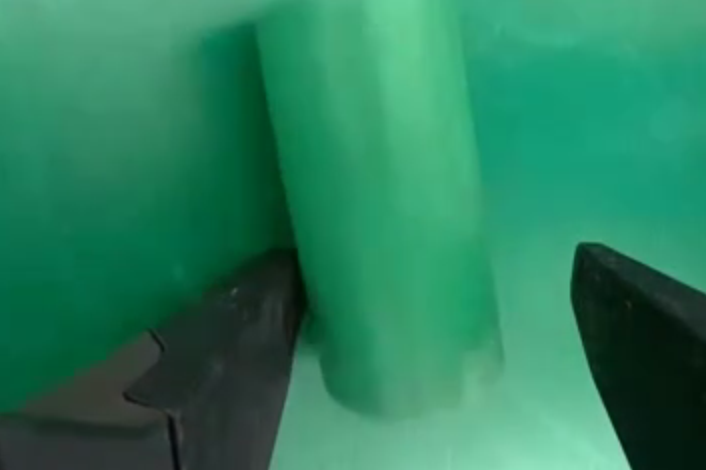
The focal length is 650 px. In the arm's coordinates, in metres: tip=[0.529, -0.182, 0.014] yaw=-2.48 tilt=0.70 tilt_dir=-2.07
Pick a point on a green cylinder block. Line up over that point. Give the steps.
Green cylinder block: pixel (383, 181)
Going straight down, the gripper lands at: (427, 279)
Offset right in the image: about -0.016 m
Offset up in the image: about 0.018 m
Image right, in the arm's axes = (cos(yaw), sin(yaw)) = (cos(-2.48), sin(-2.48)) = (-0.789, -0.614)
Image up, in the arm's axes = (-sin(yaw), cos(yaw)) = (0.614, -0.789)
Move = offset right * image right + offset up * image up = -0.016 * (-0.789, -0.614) + 0.018 * (0.614, -0.789) = (0.024, -0.004) m
Goal = tip + move = (0.529, -0.182) + (0.024, -0.004) = (0.553, -0.186) m
Distance to move = sqrt(0.024^2 + (-0.004)^2) = 0.024 m
Lined up before moving (within 0.02 m)? 0.024 >= 0.02, so no
